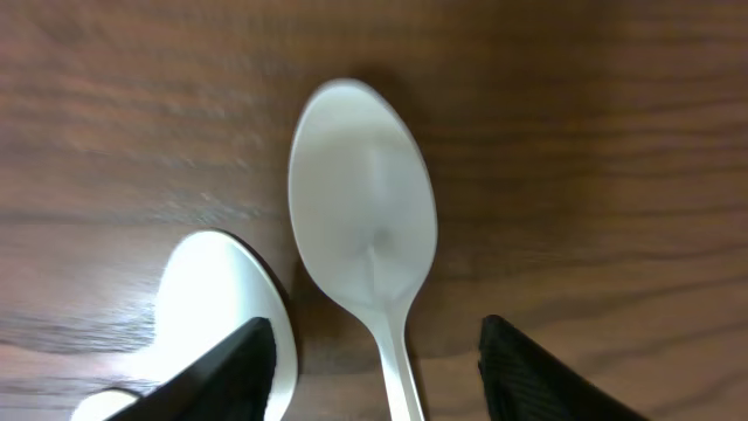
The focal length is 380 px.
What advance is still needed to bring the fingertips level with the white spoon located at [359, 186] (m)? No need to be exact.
0.03
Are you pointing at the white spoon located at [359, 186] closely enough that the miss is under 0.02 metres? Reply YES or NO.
NO
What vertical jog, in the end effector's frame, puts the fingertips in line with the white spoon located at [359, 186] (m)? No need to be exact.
up by 0.03
